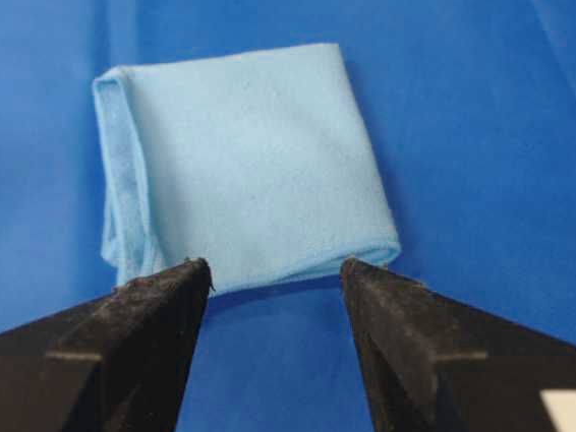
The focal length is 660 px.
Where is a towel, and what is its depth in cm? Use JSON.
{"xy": [239, 161], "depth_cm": 35.1}
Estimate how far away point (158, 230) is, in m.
0.325
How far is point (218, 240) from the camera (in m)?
0.329
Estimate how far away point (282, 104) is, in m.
0.372
